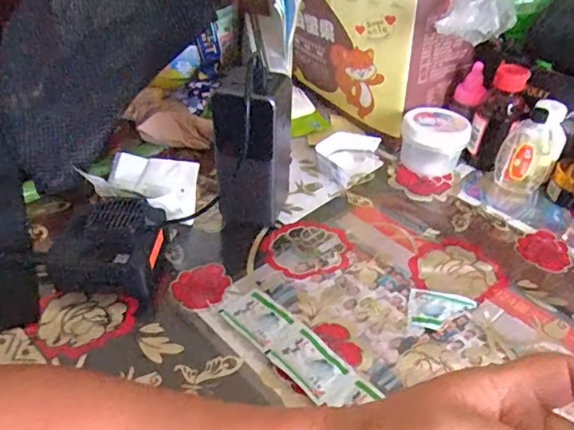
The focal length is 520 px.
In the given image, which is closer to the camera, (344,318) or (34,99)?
(344,318)

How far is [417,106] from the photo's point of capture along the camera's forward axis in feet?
1.763

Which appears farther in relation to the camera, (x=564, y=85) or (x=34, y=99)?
(x=34, y=99)

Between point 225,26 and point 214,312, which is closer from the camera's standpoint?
point 214,312

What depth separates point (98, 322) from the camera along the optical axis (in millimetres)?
382

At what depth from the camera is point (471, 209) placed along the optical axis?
1.628ft

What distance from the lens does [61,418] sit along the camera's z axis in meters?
0.242

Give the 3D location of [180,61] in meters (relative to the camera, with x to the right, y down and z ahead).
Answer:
(-0.130, -0.188, 0.632)

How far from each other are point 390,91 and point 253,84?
210 millimetres

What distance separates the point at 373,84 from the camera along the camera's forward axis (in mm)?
551

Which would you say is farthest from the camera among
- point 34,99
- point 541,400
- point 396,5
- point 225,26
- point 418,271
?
point 225,26

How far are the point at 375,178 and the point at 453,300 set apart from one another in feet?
0.554

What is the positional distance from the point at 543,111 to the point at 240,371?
35.7 cm

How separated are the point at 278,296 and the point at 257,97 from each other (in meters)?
0.155

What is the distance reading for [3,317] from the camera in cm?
38.2

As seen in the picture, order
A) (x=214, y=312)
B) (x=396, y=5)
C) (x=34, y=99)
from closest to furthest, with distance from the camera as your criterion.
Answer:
(x=214, y=312), (x=396, y=5), (x=34, y=99)

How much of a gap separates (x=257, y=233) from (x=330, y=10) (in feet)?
0.824

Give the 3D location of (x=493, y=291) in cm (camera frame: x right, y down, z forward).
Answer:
(16.6, 6.1, 41.3)

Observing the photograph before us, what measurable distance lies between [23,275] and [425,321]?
31.8cm

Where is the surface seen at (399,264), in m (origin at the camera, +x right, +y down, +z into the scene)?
(0.095, 0.042, 0.434)

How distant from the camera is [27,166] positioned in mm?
497

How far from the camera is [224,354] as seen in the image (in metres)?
0.361

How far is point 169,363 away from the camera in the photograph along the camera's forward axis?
0.357m
